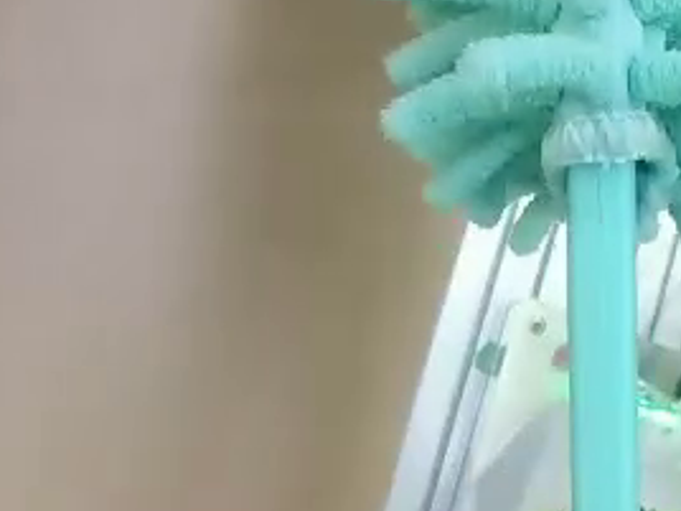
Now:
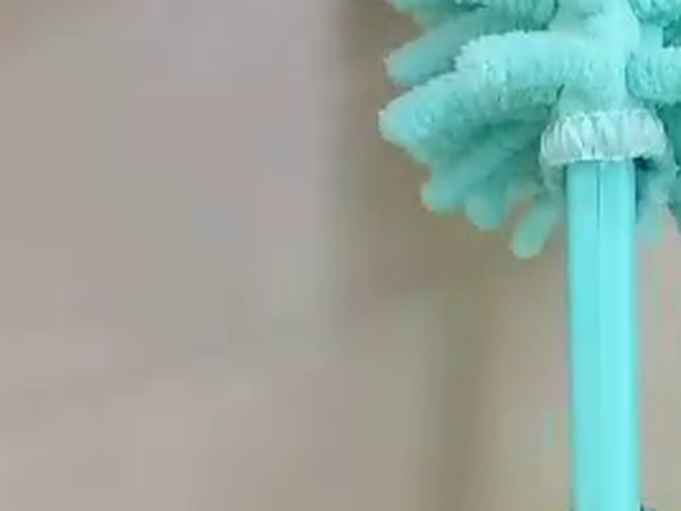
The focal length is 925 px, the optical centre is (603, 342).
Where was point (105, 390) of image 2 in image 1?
out of view
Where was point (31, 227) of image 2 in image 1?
out of view
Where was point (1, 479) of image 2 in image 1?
out of view
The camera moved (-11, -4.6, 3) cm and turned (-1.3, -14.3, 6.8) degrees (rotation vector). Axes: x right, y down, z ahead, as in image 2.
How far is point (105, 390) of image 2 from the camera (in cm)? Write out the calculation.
In image 1: out of view, so can't triangulate
Estimated depth: about 25.8 cm
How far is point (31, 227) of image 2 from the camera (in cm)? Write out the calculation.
In image 1: out of view, so can't triangulate
Estimated depth: about 24.9 cm
